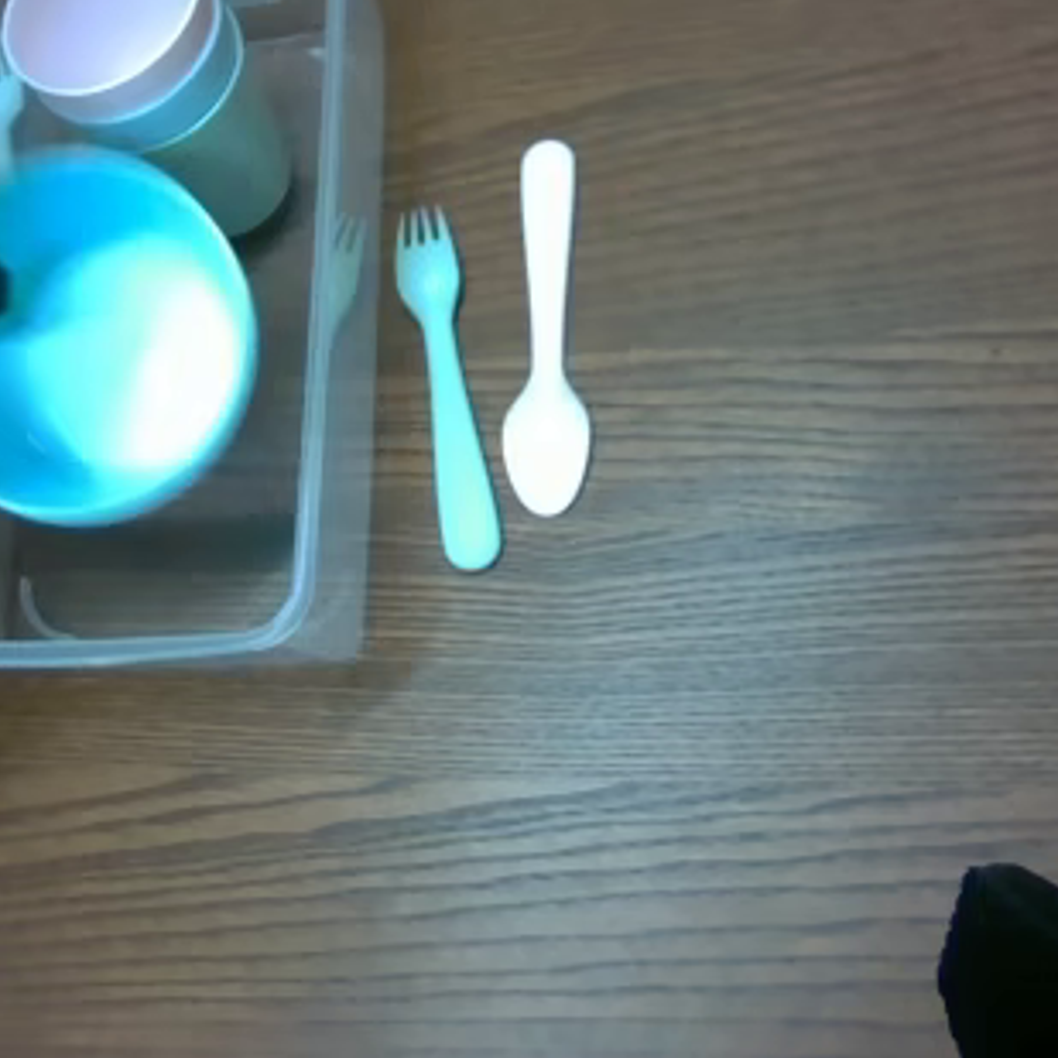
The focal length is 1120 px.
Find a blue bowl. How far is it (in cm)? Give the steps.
Position in the image: (80, 402)
Edges: (37, 521), (149, 165)
Apparent size = √((149 − 37)² + (521 − 165)²) = 373 px
True size ≈ 12.7 cm
Distance from the camera = focal length × true size ÷ apparent size = 1120 × 12.7 ÷ 373 = 38.1 cm
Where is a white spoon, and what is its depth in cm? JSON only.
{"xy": [542, 426], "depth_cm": 42.6}
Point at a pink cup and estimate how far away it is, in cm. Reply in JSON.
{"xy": [111, 18], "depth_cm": 38.9}
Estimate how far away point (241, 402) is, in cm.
37.2
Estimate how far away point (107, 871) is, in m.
0.426
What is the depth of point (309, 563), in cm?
34.5
